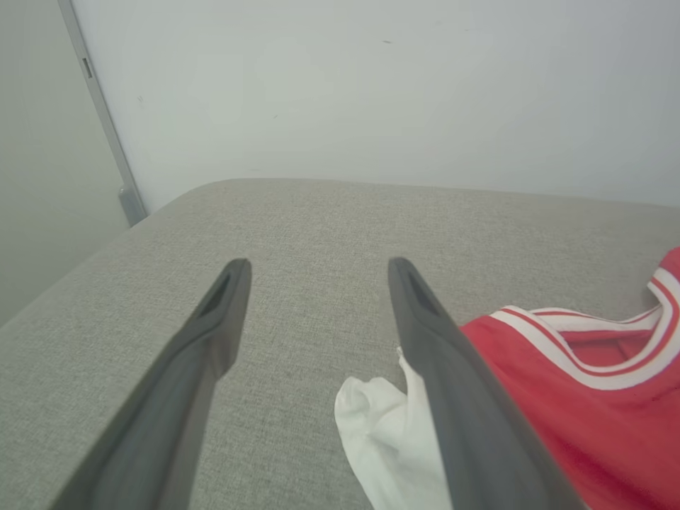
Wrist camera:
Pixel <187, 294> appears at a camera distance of 29.0 cm.
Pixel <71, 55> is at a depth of 63.9 cm.
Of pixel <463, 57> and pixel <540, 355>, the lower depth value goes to pixel <540, 355>.
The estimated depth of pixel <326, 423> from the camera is 19.8 cm.
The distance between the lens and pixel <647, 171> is 55.0 cm.
